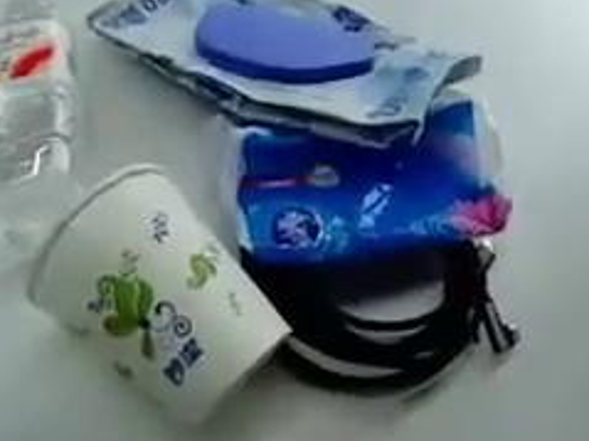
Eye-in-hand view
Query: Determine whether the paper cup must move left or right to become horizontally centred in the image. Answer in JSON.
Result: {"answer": "right"}
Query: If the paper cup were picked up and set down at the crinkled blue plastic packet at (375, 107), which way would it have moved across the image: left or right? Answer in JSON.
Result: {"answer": "right"}
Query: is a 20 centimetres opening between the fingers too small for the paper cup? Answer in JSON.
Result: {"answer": false}
